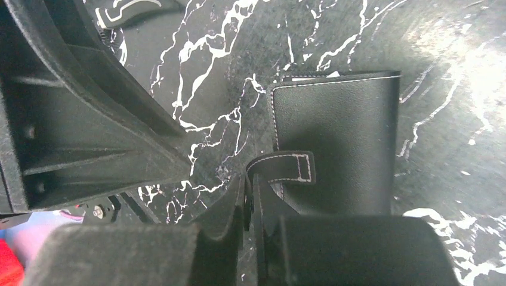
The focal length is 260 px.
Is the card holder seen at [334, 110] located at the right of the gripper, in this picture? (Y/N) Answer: Y
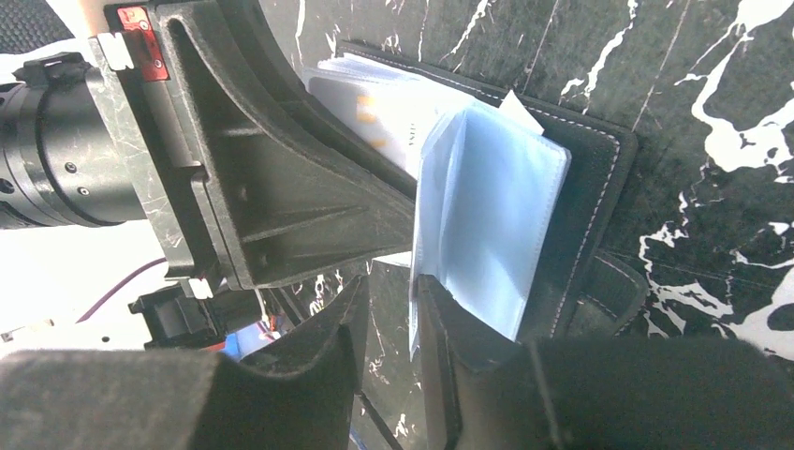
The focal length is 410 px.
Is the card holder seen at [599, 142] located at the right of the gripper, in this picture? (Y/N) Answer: Y
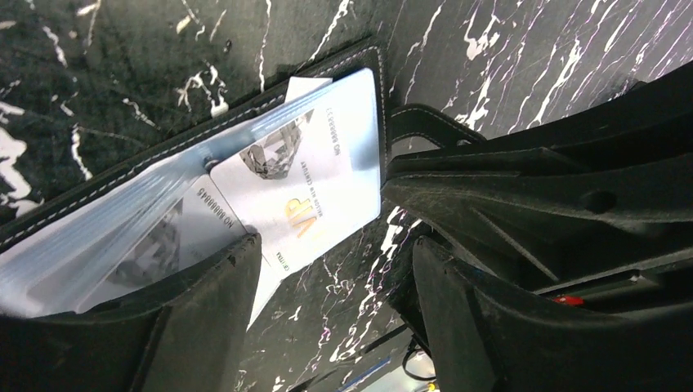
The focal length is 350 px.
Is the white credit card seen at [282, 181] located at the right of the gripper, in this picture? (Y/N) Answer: N
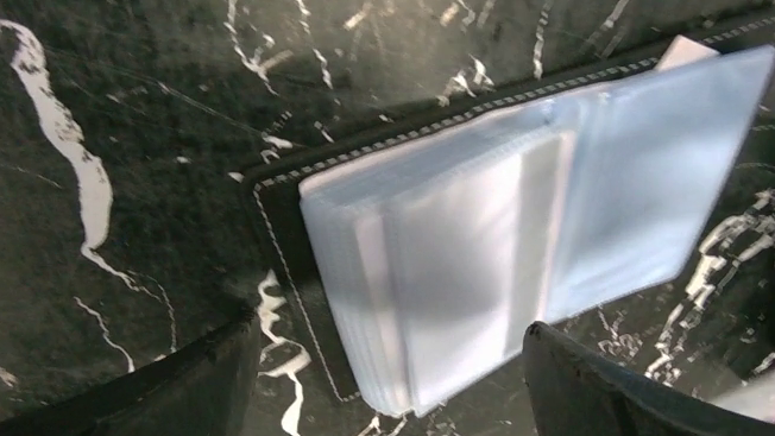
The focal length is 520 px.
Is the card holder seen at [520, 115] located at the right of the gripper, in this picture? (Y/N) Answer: Y
